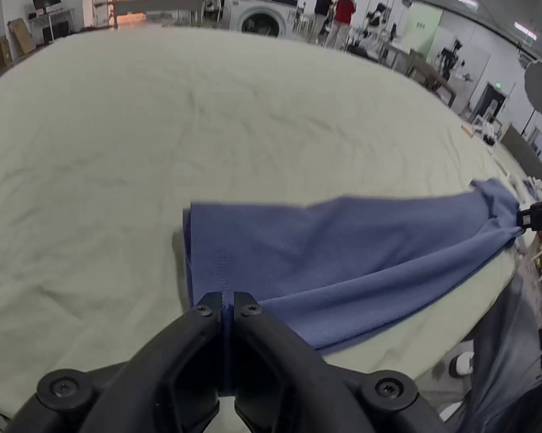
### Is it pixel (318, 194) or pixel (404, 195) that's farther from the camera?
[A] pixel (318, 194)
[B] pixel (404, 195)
[B] pixel (404, 195)

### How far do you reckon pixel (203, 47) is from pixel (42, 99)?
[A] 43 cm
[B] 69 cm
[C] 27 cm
[A] 43 cm

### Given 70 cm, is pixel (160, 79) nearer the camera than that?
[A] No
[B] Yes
[B] Yes

